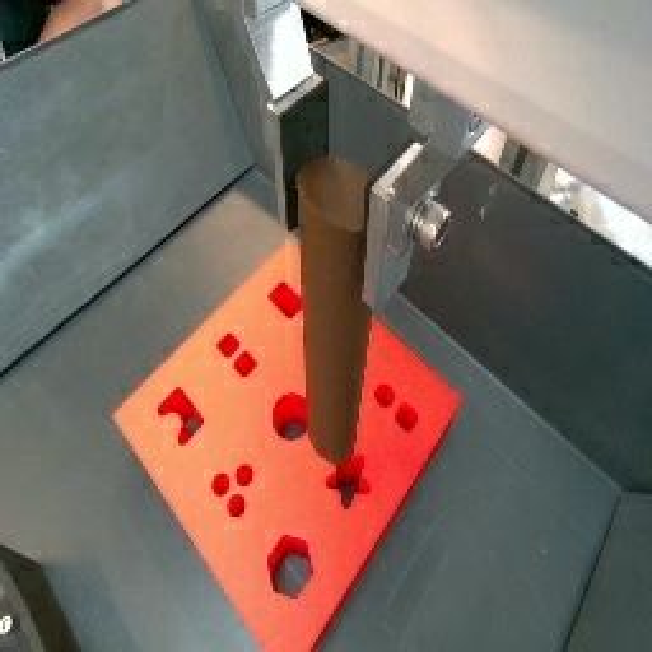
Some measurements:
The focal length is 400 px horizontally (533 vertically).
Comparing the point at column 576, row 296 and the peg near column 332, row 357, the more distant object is the point at column 576, row 296.
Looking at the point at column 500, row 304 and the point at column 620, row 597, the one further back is the point at column 500, row 304.
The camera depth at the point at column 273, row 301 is 16.9 inches.
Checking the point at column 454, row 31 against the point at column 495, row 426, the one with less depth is the point at column 454, row 31.
